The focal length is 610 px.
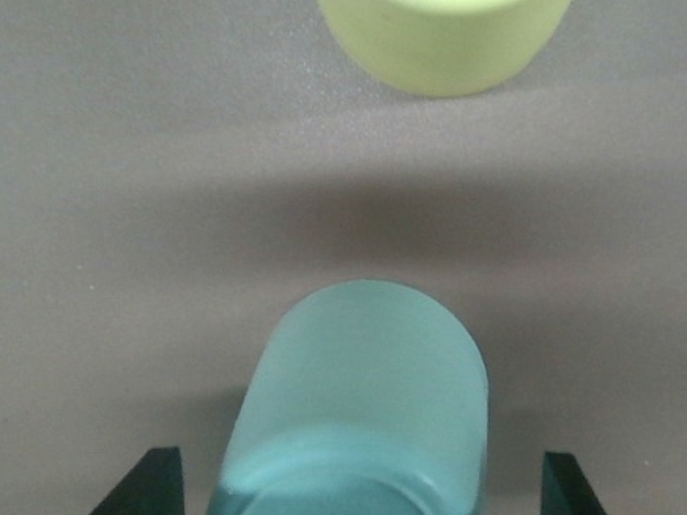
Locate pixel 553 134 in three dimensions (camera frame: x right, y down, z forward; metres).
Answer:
(0.063, -0.037, 0.177)

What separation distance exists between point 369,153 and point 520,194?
0.157 feet

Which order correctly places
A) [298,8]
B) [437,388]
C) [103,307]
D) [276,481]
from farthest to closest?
[103,307], [298,8], [437,388], [276,481]

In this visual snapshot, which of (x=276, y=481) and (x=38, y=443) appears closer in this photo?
(x=276, y=481)

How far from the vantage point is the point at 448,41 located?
0.392ft

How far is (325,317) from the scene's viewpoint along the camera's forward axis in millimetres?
175

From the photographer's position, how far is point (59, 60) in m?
0.19

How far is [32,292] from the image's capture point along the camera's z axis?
207 mm

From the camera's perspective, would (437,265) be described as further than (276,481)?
Yes

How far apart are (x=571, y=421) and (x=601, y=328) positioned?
0.03m

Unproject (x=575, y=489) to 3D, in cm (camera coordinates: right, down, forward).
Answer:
(4.9, 4.9, 12.4)

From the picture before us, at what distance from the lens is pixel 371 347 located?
15.3 centimetres

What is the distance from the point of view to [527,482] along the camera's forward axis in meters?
0.20

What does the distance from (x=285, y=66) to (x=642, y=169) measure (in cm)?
11.2

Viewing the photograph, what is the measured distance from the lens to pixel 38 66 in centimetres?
19.2

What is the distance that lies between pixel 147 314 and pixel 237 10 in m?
0.10

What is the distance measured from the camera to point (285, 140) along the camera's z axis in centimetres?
18.7

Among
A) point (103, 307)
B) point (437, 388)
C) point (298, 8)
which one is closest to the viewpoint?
point (437, 388)

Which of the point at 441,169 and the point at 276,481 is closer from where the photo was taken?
the point at 276,481

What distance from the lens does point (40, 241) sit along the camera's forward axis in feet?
0.67

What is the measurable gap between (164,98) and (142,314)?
6.9 centimetres

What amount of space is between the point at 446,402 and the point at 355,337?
0.101ft

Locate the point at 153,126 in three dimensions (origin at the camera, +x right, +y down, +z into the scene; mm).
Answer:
(-57, -40, 191)
